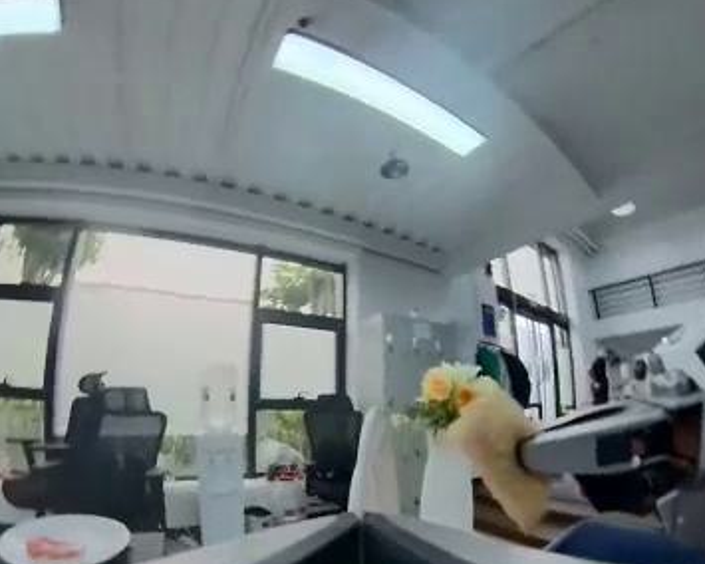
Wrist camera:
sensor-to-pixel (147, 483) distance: 1.19 m
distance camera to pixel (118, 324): 2.12 m
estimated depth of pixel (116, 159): 2.12 m
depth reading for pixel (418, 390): 2.42 m
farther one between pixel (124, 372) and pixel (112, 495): pixel (124, 372)
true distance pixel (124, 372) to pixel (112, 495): 1.13 m
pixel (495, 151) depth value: 2.19 m
